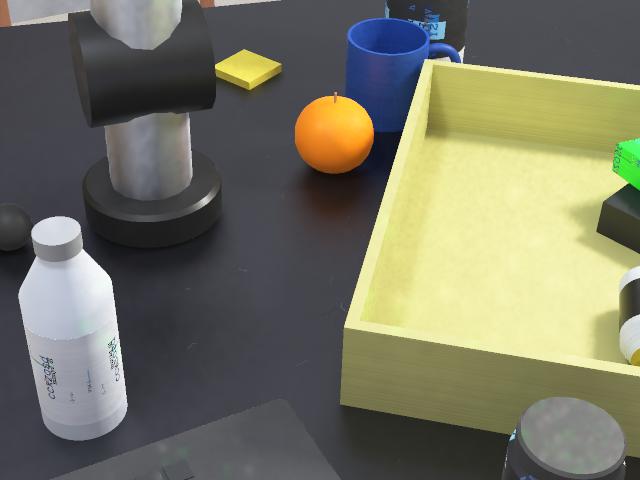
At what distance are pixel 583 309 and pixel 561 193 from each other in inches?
6.44

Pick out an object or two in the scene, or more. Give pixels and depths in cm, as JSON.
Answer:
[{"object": "bottle", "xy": [72, 334], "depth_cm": 66.3}, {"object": "tile", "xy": [247, 69], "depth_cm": 113.2}]

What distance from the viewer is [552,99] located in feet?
3.30

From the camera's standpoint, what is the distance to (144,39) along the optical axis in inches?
31.47

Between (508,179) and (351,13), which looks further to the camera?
(351,13)

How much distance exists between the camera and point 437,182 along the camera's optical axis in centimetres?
97.8

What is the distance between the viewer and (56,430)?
28.39 inches

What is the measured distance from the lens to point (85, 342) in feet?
2.20

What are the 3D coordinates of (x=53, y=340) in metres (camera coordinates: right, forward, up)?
(-0.170, 0.665, -0.064)

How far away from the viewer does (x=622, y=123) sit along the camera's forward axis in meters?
1.00

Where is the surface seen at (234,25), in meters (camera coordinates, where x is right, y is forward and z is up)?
(-0.101, 1.236, 0.254)

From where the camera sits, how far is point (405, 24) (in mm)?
1061

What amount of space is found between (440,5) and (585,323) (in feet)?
1.29

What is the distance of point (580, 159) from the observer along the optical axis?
39.99 inches

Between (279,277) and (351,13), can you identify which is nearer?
(279,277)

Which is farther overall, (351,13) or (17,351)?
(351,13)

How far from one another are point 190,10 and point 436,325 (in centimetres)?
31.5

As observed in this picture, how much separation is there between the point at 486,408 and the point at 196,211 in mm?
308
